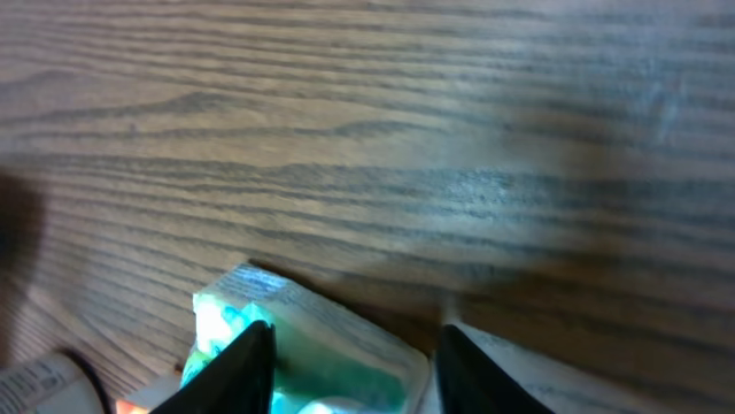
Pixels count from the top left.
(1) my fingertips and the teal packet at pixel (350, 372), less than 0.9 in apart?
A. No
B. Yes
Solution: B. Yes
